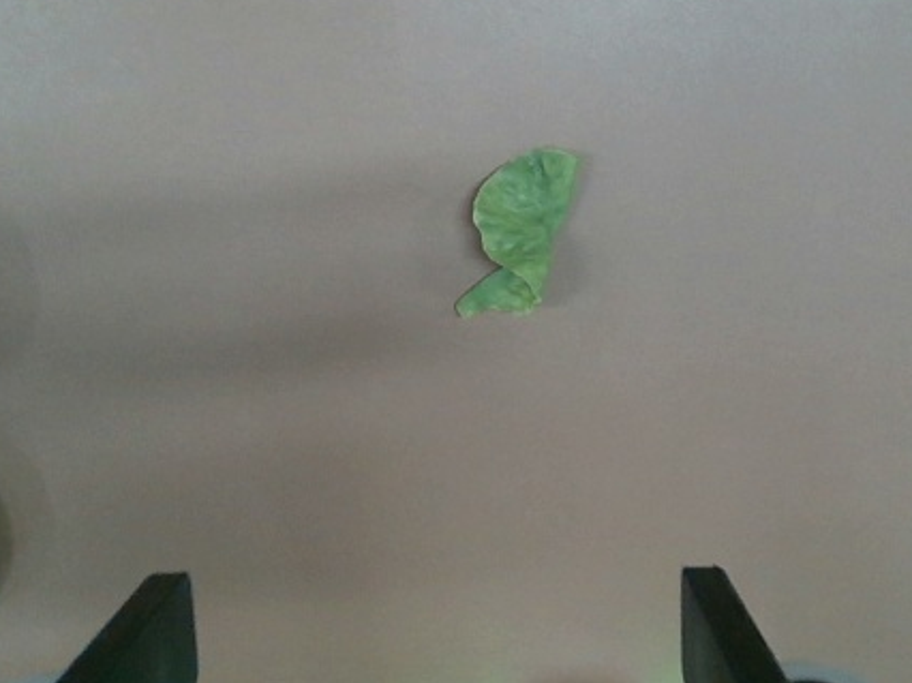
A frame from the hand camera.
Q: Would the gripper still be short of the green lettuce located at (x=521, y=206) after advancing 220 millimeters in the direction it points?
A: yep
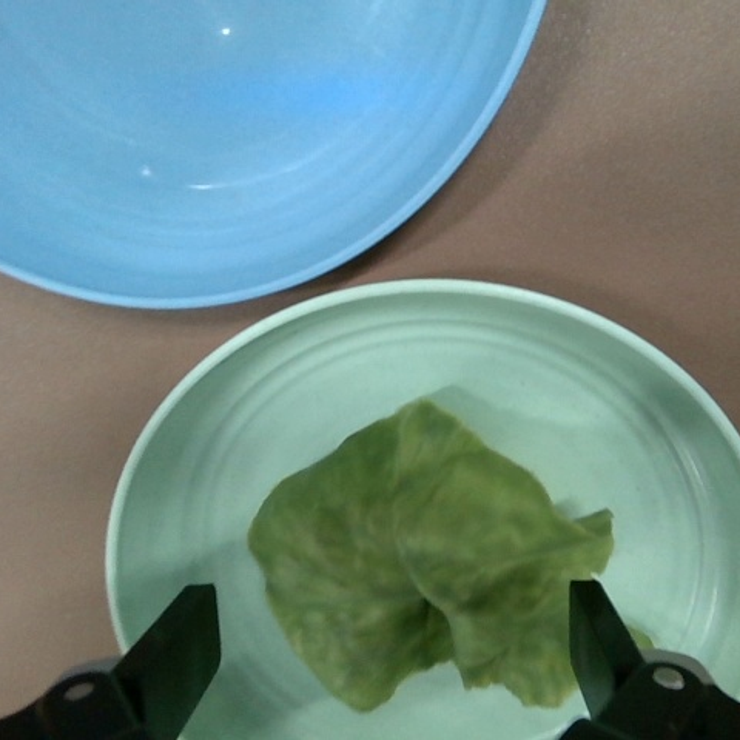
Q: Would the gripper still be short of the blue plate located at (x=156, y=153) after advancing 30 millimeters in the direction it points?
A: nope
